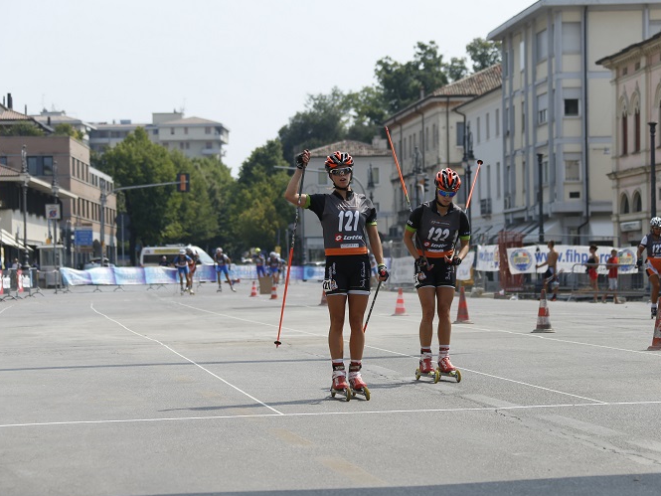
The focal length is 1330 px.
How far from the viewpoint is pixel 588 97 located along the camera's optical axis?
227 feet

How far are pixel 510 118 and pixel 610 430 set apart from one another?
69.6 metres

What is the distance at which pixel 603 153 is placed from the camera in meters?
69.5

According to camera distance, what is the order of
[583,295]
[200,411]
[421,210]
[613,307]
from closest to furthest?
[200,411] < [421,210] < [613,307] < [583,295]

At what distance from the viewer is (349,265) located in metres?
11.5

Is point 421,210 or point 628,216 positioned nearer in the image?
point 421,210

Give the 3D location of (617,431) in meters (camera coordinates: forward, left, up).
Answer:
(9.15, -1.97, -1.26)

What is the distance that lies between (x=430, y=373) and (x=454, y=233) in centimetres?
139

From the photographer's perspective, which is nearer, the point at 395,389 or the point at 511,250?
the point at 395,389

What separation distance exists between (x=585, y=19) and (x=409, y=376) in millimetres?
58486

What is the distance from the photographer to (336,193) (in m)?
11.7

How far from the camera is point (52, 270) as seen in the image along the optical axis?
7191cm

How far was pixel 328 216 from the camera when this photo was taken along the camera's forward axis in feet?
38.0

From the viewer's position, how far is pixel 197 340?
68.1 ft

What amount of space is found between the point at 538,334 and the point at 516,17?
5507 cm

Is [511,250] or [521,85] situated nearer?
[511,250]

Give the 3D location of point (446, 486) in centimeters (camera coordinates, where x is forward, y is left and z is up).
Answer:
(709, -62, -127)

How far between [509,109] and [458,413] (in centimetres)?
6883

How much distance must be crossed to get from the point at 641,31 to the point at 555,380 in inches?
2336

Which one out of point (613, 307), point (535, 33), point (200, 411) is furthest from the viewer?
point (535, 33)

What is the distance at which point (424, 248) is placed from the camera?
1303 cm

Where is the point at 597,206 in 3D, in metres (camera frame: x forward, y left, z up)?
(69.23, -13.89, 2.17)

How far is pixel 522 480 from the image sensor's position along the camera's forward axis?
725 centimetres
